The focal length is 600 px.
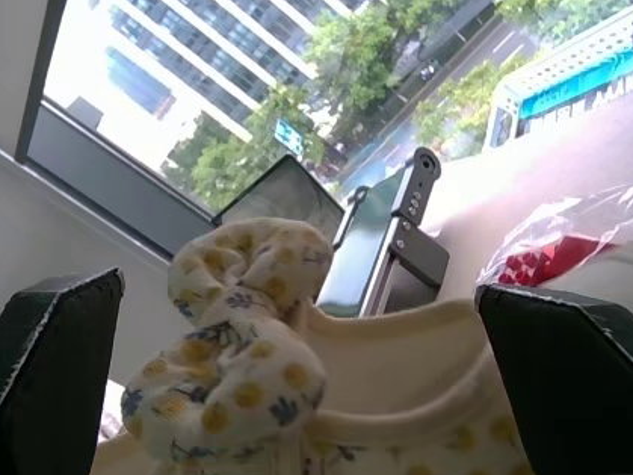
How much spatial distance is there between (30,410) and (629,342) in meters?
0.069

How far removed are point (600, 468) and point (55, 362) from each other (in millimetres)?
67

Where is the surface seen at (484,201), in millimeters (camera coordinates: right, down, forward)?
(183, -38, 681)

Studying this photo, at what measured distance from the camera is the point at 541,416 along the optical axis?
3.43 inches

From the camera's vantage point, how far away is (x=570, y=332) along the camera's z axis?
0.081 m

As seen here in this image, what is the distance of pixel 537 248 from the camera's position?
45.7 cm

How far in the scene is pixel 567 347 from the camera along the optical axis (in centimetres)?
8.1

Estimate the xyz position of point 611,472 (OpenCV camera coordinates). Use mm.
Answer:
(35, 28, 72)

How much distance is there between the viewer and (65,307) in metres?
0.073

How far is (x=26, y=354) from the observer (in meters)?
0.063

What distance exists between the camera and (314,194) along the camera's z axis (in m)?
0.932

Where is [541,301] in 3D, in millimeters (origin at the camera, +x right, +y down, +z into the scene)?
(33, 9, 90)

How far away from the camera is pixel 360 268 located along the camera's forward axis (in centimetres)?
61.2

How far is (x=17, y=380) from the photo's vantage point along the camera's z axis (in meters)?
0.059
